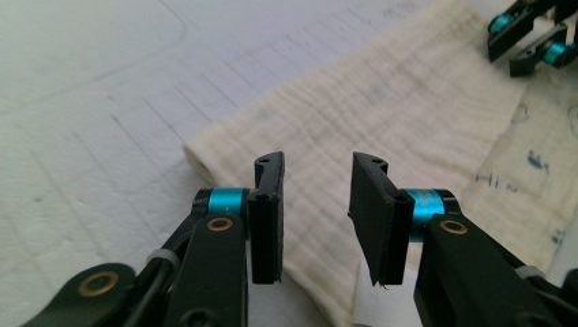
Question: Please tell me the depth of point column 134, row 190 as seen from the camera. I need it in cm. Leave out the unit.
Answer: 14.2

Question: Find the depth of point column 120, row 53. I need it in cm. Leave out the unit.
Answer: 18.8

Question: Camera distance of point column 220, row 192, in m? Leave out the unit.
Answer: 0.083

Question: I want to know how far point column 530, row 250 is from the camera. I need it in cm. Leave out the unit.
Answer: 16.5

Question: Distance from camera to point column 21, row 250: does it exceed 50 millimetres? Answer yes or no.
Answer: Yes

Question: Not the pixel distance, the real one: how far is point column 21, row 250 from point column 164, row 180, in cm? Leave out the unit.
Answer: 6.0

